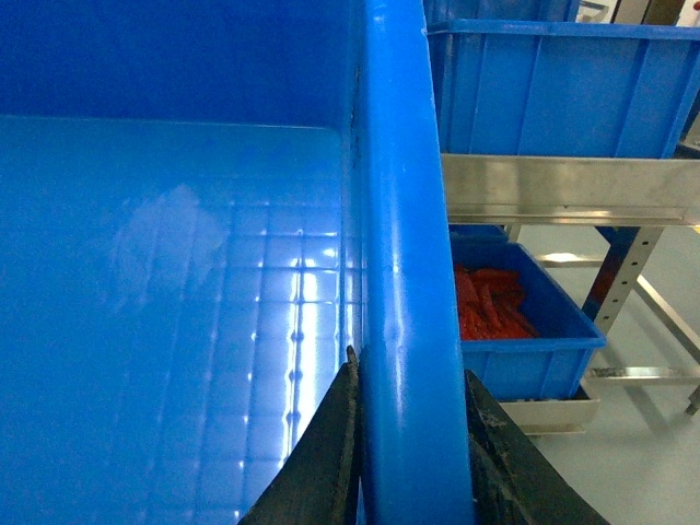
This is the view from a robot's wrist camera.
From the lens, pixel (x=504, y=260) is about 1.232 metres away.
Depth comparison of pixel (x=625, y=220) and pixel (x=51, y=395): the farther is pixel (x=625, y=220).
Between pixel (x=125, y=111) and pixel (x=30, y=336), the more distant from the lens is pixel (x=125, y=111).
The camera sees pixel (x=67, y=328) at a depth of 0.231 metres.
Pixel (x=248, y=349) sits 0.233 metres from the camera.
